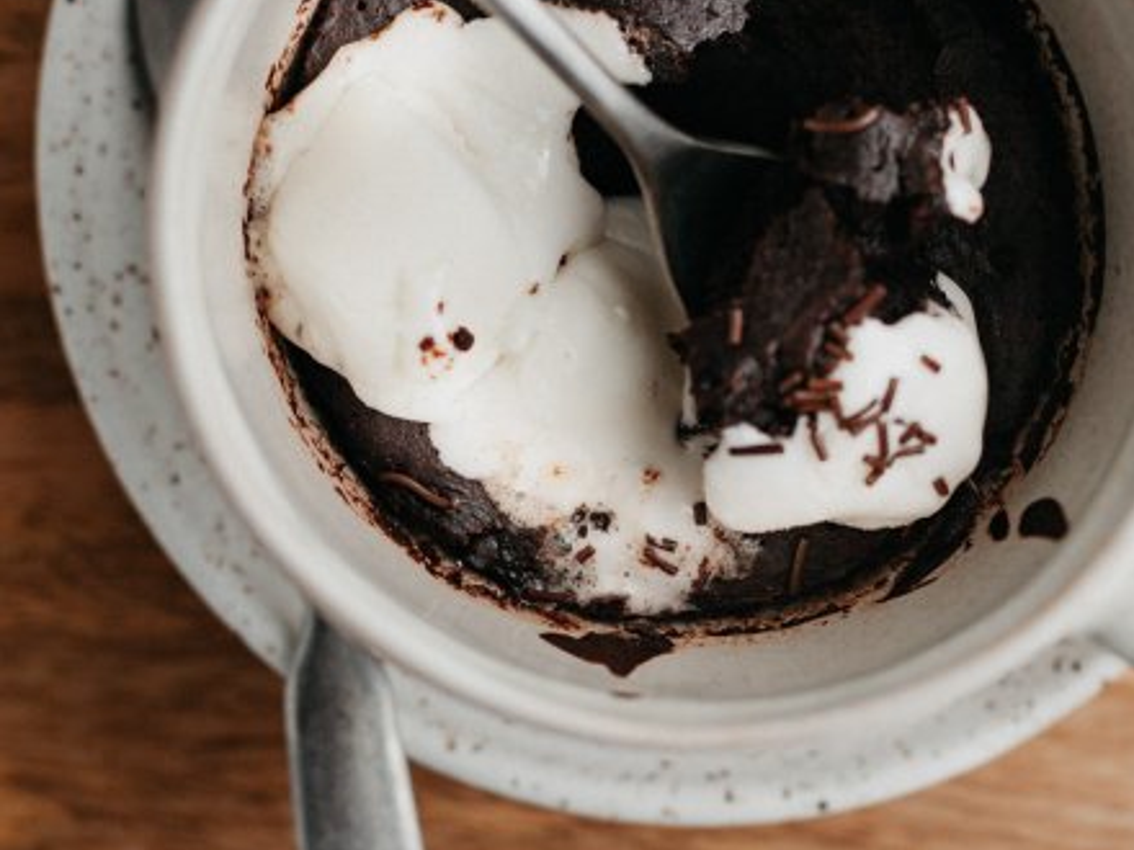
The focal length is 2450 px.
(1) Under 36 cm from the camera, the chocolate mug cake?
A) No
B) Yes
Solution: B
(2) Pixel (511, 503) from the chocolate mug cake at (565, 292), distance?
A) 1.1 cm
B) 2.3 cm
C) 10.3 cm
D) 4.9 cm
Solution: B
(3) Distance of pixel (617, 763) from camera < 10 cm?
A) Yes
B) No
Solution: B
(4) Find the distance between the mug rim and the camera.
A) 22.8 cm
B) 15.3 cm
Solution: A
